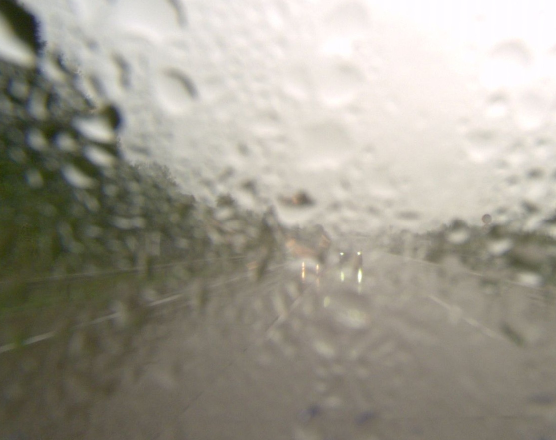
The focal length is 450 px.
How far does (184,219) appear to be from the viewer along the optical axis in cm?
3915

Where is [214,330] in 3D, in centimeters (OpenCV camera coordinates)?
(-118, 223, 927)

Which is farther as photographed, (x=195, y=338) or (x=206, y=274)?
(x=206, y=274)

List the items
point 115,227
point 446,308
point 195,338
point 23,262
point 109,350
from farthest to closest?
point 115,227 → point 23,262 → point 446,308 → point 195,338 → point 109,350

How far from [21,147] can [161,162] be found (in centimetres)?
2643

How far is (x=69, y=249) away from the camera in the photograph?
26.4m

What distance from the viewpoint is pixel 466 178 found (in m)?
31.5

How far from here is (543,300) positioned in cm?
1100

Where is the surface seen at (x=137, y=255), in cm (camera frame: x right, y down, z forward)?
(-892, 243, 3155)

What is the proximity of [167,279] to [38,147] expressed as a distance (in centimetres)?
2844

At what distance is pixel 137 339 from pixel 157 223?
88.3 feet

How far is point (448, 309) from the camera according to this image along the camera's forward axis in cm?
1042

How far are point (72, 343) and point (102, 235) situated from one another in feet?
85.7

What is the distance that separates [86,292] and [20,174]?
23618 millimetres

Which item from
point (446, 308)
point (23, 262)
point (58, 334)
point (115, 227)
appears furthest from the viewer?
point (115, 227)

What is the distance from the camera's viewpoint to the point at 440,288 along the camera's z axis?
15.3 m

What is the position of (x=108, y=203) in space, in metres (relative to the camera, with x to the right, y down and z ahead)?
(-11.15, -0.96, 33.17)

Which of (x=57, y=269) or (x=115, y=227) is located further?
(x=115, y=227)

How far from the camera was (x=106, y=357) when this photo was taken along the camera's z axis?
7.44 m

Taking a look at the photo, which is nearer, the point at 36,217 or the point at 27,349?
the point at 27,349

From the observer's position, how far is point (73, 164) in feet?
141

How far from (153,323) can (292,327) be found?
3.28m

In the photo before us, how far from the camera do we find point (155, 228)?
113ft
